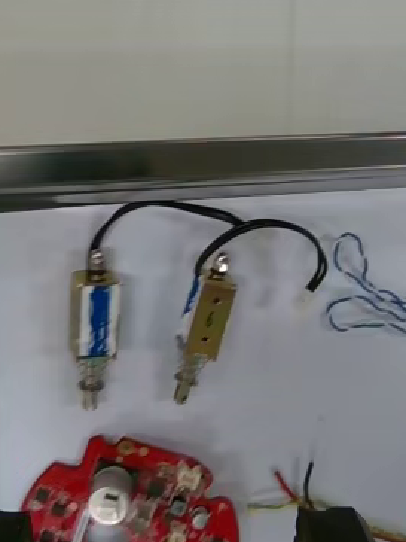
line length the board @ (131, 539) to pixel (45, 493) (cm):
4.0
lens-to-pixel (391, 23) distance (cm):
21.6
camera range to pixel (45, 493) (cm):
23.0
